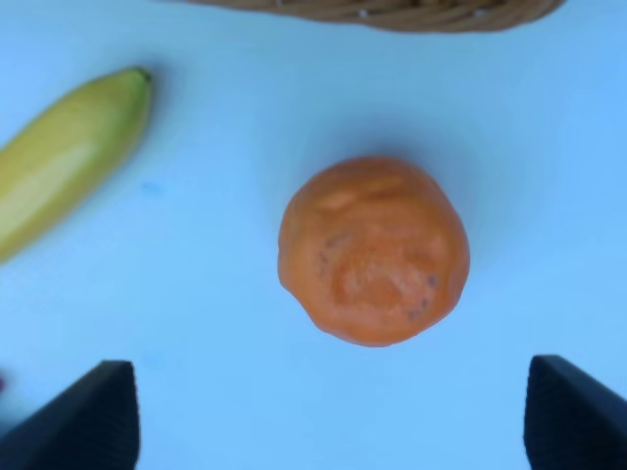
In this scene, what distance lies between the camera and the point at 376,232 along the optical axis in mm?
202

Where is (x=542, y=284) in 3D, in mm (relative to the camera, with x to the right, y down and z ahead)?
(102, 20, 265)

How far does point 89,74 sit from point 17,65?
1.16 inches

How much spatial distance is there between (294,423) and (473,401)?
0.281ft

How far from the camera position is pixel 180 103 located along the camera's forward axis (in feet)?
0.809

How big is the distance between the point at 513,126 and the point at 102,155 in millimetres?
165

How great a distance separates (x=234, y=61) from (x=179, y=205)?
6.5 centimetres

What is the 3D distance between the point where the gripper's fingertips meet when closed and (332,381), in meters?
0.163

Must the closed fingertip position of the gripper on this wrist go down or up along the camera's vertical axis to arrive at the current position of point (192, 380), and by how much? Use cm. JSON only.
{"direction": "down", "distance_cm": 3.6}

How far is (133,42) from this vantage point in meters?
0.241

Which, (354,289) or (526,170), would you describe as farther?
(526,170)

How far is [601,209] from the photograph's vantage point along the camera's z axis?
0.256 meters

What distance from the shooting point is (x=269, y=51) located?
0.241 m

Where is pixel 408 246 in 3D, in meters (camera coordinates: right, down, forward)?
(0.033, 0.002, 0.201)

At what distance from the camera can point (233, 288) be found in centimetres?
26.7

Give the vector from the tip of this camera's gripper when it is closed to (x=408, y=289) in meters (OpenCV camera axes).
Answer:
(0.028, -0.014, 0.084)

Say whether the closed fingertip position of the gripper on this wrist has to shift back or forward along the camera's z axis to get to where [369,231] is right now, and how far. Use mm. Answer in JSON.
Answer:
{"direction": "forward", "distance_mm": 83}

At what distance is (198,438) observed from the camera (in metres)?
0.288

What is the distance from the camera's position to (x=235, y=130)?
0.818 feet

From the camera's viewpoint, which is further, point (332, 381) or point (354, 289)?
point (332, 381)

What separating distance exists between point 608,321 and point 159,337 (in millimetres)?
205

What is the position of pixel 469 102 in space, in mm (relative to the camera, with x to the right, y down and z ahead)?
(65, -57, 245)

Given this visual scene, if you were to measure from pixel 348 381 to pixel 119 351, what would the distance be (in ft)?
0.354

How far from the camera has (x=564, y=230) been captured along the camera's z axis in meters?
0.258
